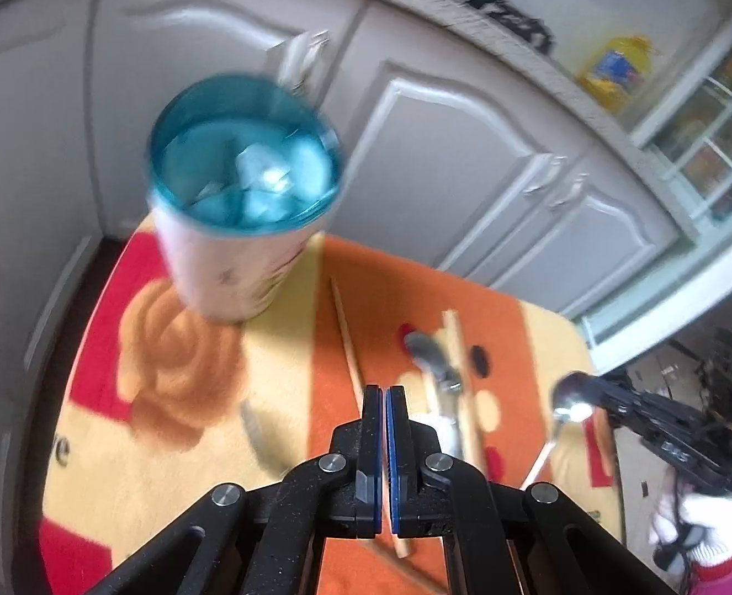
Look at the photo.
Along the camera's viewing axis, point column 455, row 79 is 41.7 centimeters out.
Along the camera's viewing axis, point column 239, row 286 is 19.8 centimeters out.
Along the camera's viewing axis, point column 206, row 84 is 16.9 centimeters out.
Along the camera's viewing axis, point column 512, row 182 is 56.3 centimeters out.
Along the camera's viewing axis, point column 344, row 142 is 52.3 centimeters out.
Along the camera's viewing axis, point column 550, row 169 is 52.3 centimeters out.
